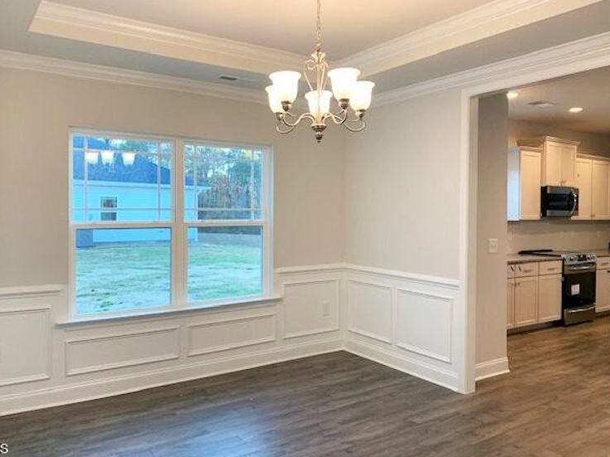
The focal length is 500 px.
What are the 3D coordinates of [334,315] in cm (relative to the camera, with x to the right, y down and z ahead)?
(31, 91, 524)

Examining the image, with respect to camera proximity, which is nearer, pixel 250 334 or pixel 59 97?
pixel 59 97

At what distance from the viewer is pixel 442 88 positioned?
13.6ft

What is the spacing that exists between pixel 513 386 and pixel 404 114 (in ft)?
8.35

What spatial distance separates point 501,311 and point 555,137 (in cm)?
368

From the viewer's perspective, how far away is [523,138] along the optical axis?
6.84 metres

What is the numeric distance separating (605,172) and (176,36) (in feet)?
22.4

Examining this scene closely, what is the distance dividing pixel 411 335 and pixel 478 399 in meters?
0.81

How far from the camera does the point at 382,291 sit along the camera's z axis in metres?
4.84

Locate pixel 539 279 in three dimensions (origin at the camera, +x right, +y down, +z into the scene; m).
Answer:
(2.85, 0.62, 6.11)

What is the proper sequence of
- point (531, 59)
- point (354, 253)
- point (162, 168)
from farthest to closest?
point (354, 253) > point (162, 168) > point (531, 59)

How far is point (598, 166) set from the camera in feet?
24.6

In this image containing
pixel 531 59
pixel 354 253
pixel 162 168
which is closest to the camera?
pixel 531 59

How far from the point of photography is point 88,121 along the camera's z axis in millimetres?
3801

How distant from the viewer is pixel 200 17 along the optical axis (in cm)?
329

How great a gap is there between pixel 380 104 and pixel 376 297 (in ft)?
6.18

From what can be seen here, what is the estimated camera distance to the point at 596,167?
7.46m

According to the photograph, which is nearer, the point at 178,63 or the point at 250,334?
the point at 178,63

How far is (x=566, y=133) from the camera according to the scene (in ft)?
24.5

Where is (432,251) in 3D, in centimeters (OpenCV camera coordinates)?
(110, 20, 431)

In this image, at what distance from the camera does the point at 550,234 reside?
723 centimetres

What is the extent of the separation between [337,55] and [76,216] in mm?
2477
